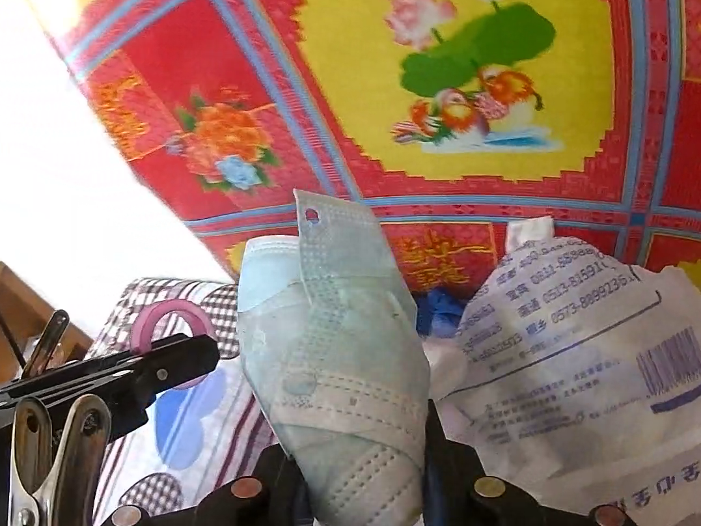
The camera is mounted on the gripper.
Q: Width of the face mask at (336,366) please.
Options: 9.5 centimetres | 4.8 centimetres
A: 4.8 centimetres
